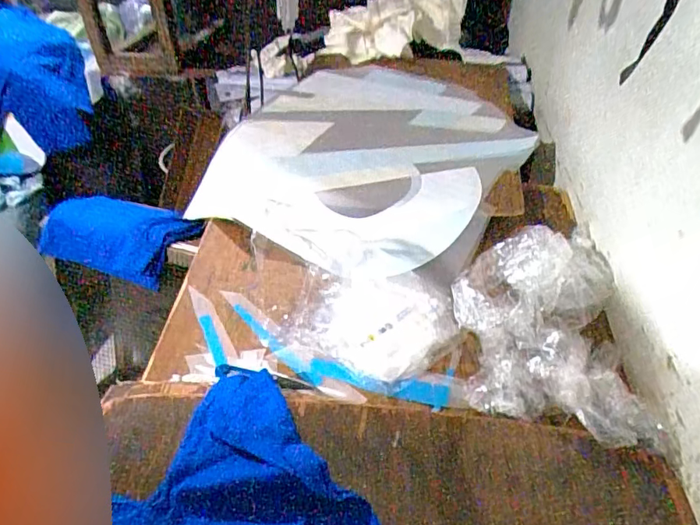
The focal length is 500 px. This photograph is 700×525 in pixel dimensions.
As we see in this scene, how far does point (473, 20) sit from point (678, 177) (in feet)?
3.91

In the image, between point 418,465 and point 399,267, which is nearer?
point 418,465

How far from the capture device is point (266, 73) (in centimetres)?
120.1

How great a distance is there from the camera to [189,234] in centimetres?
112.3

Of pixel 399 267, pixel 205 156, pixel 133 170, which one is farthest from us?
pixel 133 170

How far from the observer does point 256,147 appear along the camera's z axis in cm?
100.4

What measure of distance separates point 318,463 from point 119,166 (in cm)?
162.9

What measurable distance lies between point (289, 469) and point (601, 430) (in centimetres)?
33.1

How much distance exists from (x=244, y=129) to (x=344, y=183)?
0.951 feet

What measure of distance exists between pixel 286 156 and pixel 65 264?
0.70 m

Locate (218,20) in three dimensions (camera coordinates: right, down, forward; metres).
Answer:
(-0.348, -0.641, 1.332)

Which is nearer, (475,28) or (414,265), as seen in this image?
(414,265)

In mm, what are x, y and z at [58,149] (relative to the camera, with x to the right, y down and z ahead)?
(-967, -373, 1666)

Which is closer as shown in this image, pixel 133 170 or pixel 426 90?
pixel 426 90

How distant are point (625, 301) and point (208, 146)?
1270mm

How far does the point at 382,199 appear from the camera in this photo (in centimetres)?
80.5

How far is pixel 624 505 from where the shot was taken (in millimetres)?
487

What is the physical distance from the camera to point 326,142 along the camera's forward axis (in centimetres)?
93.5

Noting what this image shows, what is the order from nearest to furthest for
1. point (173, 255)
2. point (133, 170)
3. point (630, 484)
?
point (630, 484) < point (173, 255) < point (133, 170)

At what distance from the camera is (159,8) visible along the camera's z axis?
1426 millimetres

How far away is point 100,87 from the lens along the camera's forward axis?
4.843ft

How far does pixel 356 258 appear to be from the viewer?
0.76 m

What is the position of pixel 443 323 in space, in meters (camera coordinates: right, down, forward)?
(0.127, 0.083, 0.680)
